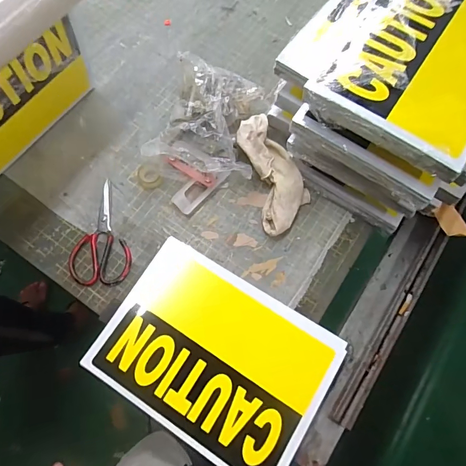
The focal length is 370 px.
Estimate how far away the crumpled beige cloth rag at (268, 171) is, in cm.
70.6
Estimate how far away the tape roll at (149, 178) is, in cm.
73.3
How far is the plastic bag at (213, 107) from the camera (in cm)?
71.4
